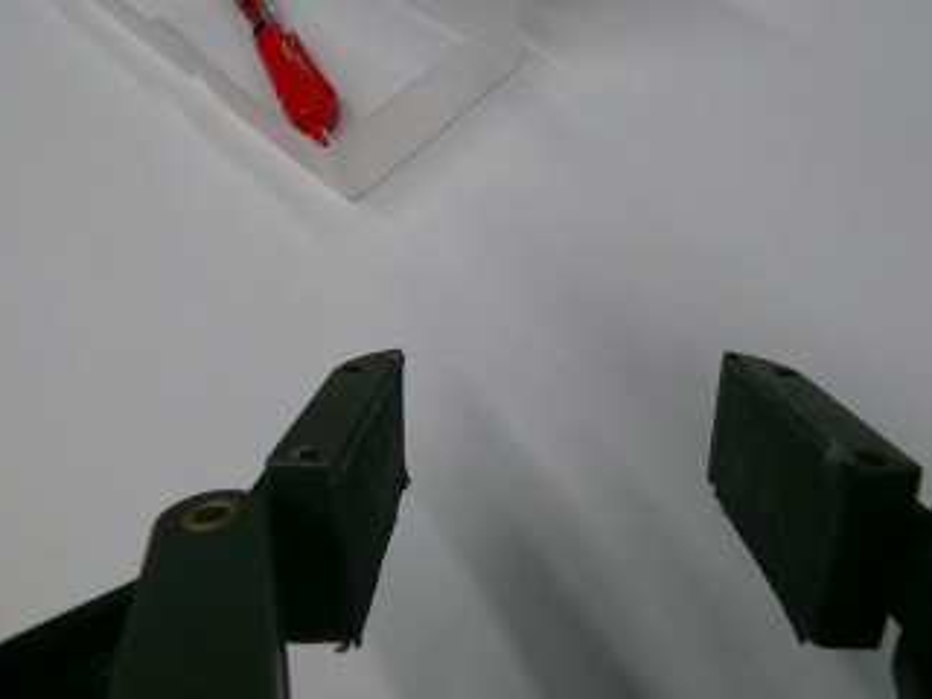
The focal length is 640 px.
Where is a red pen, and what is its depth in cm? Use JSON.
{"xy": [307, 97], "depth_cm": 18.0}
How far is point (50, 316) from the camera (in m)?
0.172
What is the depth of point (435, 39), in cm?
20.0
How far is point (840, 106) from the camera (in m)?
0.163
